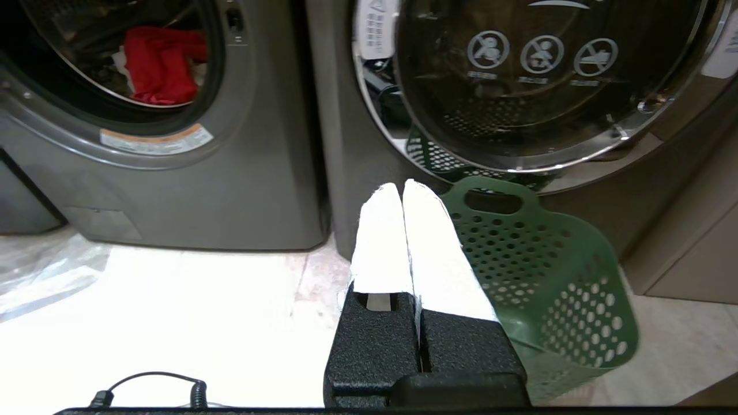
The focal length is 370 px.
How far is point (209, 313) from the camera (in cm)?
84.6
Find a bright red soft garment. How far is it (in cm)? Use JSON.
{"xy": [159, 48], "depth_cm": 85.2}
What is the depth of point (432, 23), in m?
0.501
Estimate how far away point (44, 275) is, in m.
0.915
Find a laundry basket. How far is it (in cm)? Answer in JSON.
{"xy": [542, 257], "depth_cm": 71.2}
